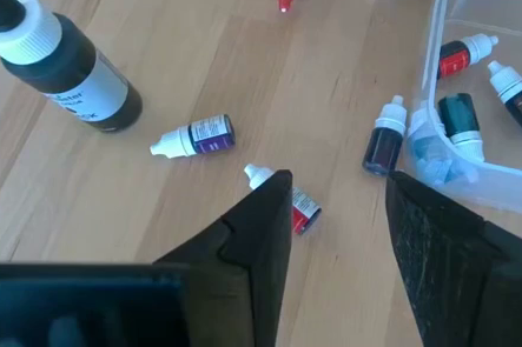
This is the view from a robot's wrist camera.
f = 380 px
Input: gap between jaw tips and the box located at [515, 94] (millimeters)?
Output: 167 mm
